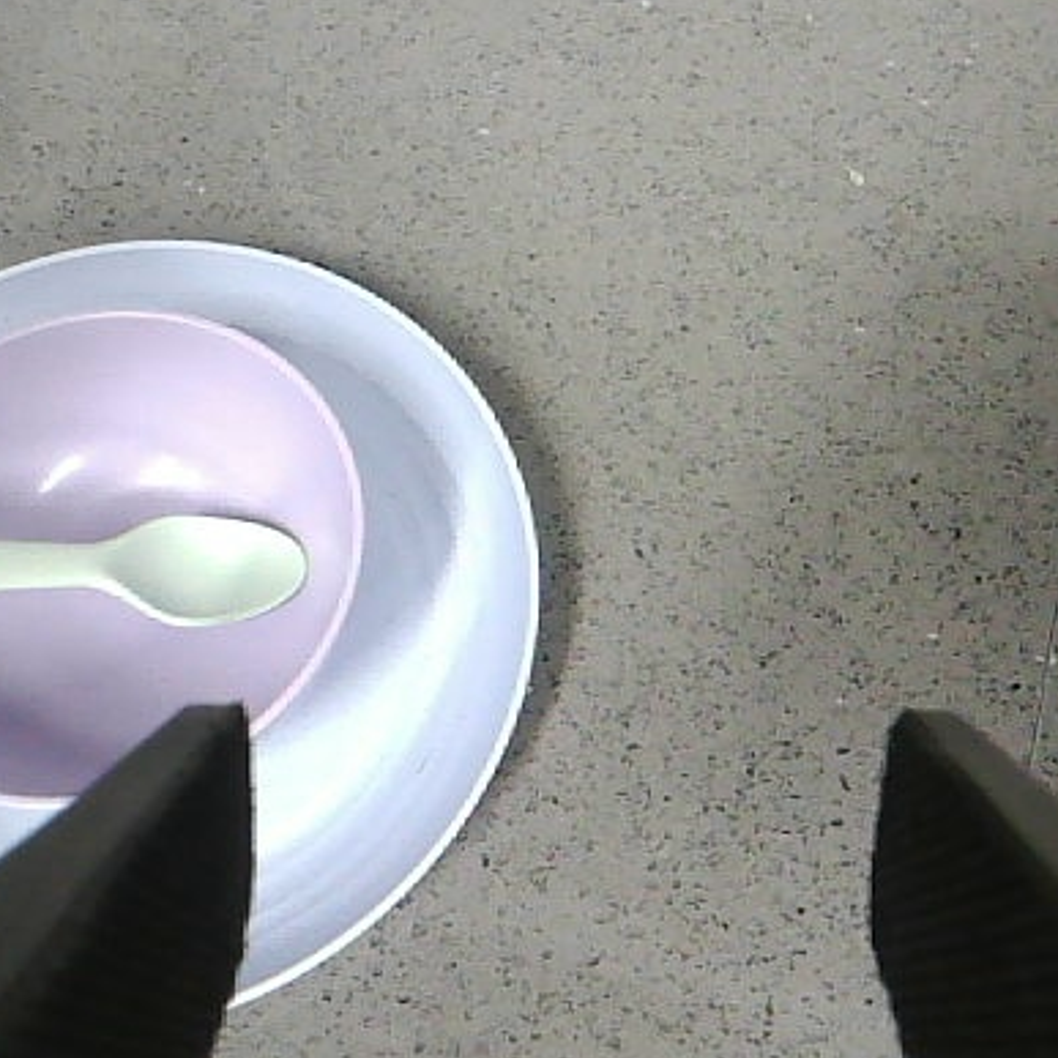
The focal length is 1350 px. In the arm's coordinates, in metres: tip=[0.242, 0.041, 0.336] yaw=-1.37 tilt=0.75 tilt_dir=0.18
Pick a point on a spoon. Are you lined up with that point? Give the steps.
Spoon: pixel (179, 567)
Spot straight below the gripper: (539, 943)
Error right in the image ≈ -0.103 m
Error up in the image ≈ 0.100 m
Image right, in the arm's axes = (cos(yaw), sin(yaw)) = (cos(-1.37), sin(-1.37)) = (0.199, -0.980)
Image up, in the arm's axes = (-sin(yaw), cos(yaw)) = (0.980, 0.199)
Move = error right × image right + error up × image up = -0.103 × (0.199, -0.980) + 0.100 × (0.980, 0.199) = (0.078, 0.121) m
Goal = tip + move = (0.242, 0.041) + (0.078, 0.121) = (0.320, 0.162) m
Length of the move = √(0.078² + 0.121²) = 0.144 m
Lined up (within 0.02 m)? 0.144 ≥ 0.02, so no
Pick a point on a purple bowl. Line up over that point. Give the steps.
Purple bowl: pixel (88, 427)
Spot straight below the gripper: (539, 943)
Error right in the image ≈ -0.137 m
Error up in the image ≈ 0.144 m
Image right, in the arm's axes = (cos(yaw), sin(yaw)) = (cos(-1.37), sin(-1.37)) = (0.199, -0.980)
Image up, in the arm's axes = (-sin(yaw), cos(yaw)) = (0.980, 0.199)
Move = error right × image right + error up × image up = -0.137 × (0.199, -0.980) + 0.144 × (0.980, 0.199) = (0.114, 0.163) m
Goal = tip + move = (0.242, 0.041) + (0.114, 0.163) = (0.356, 0.204) m
Length of the move = √(0.114² + 0.163²) = 0.199 m
Lined up before moving (within 0.02 m)? 0.199 ≥ 0.02, so no
